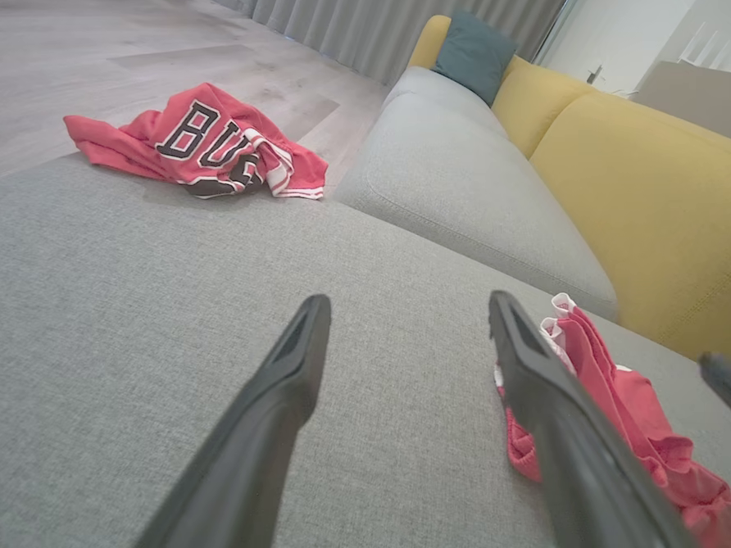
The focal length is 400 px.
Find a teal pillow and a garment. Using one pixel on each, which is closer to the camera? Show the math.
Teal pillow: pixel (475, 55), depth ≈ 250.5 cm
Garment: pixel (206, 145), depth ≈ 34.7 cm
Depths: 34.7 < 250.5
Closer: garment
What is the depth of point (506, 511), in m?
0.230
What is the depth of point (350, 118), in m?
2.177
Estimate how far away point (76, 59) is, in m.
1.304
